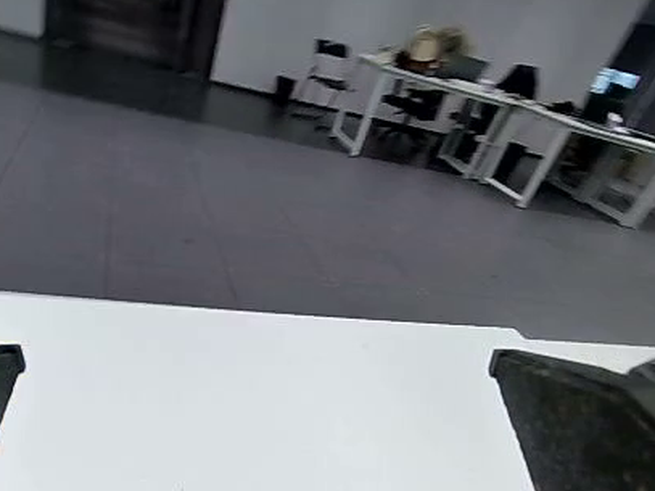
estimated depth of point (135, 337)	14.7 inches.
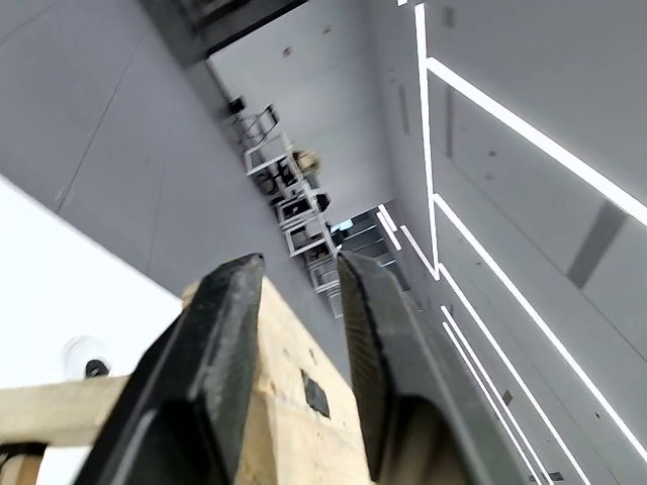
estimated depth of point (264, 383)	3.5 inches.
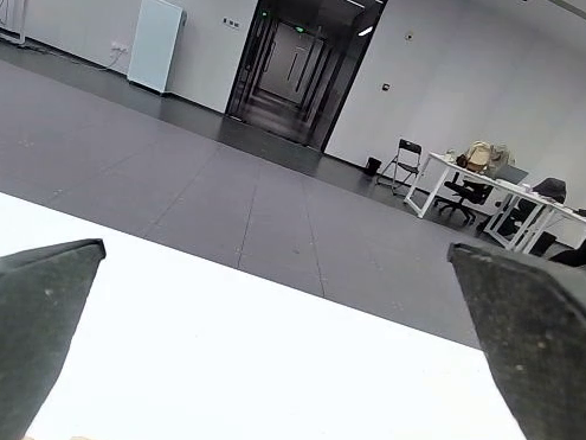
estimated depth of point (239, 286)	15.7 inches.
